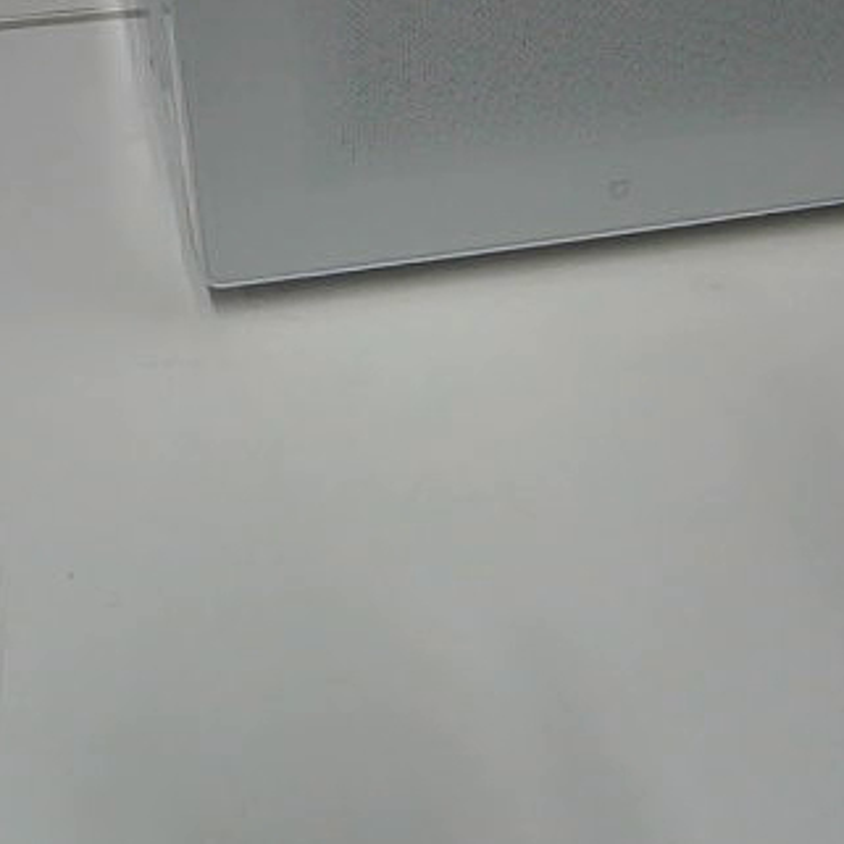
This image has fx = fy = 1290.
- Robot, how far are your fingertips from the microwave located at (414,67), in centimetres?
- Estimated at 39.2 centimetres.
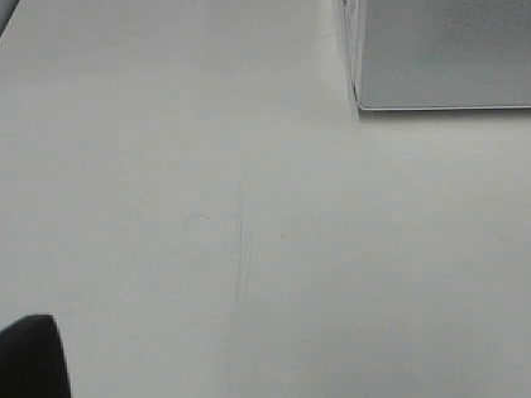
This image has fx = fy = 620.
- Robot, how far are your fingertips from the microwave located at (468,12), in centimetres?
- Estimated at 39.1 centimetres.
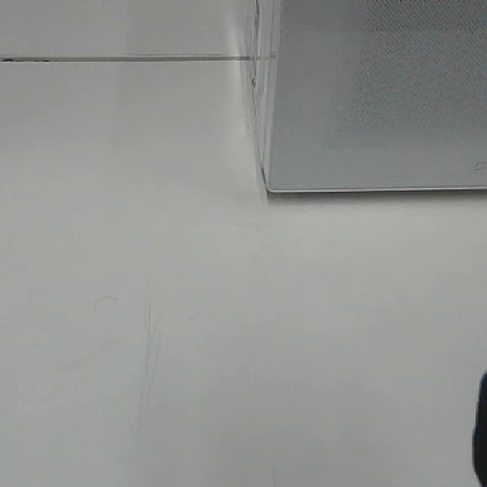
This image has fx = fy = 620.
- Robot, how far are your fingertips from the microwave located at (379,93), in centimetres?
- Estimated at 39.5 centimetres.
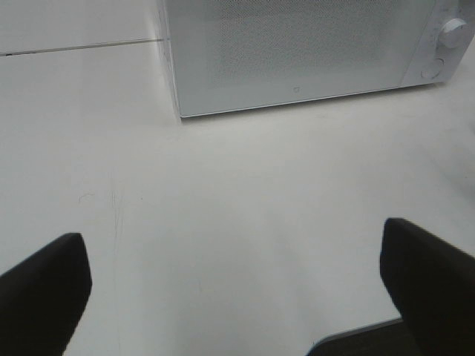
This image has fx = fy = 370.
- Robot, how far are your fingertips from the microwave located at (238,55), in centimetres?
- Estimated at 39.2 centimetres.
